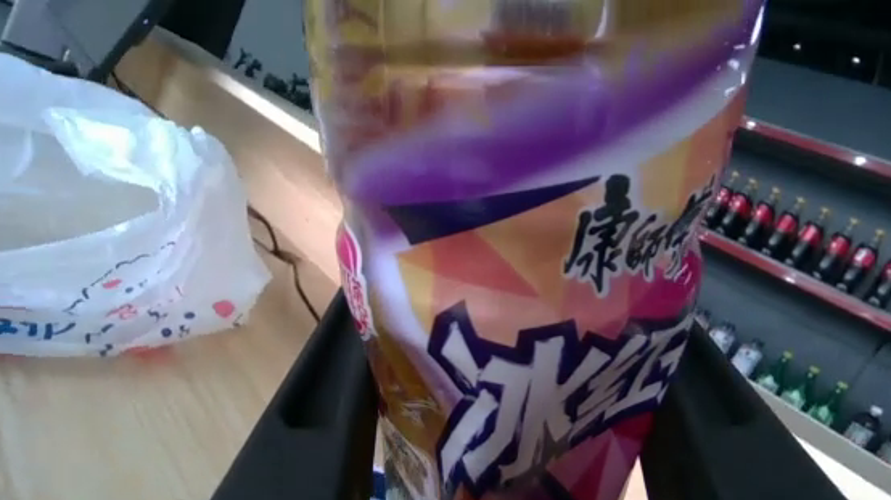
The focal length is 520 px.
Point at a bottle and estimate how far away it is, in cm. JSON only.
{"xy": [866, 256], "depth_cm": 148.5}
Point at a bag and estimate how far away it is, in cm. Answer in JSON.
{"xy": [106, 266], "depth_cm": 30.2}
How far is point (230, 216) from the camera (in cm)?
37.1
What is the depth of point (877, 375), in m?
1.522
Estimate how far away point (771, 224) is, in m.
1.612
